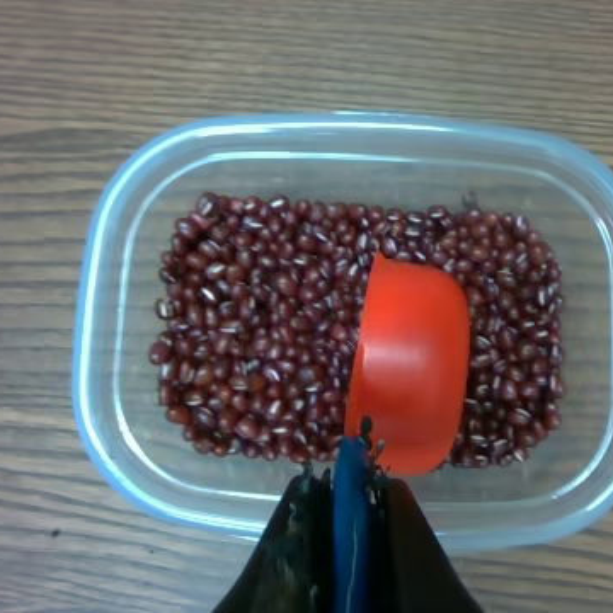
What planar nudge makes the fingers point straight at the bowl at [392, 160]? (in centimetres) Roughly is fine. Answer in JSON. Count right and down as positive.
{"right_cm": 1, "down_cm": -4}
Report the distance the bowl at [392, 160] lies ahead of the fingertips along the gripper's heading. (in centimetres) Roughly is fine. Answer in JSON.
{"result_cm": 9}
Straight-line distance, gripper fingertips to the scoop at [407, 389]? (in centimetres) Roughly is fine. Answer in JSON.
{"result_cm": 5}
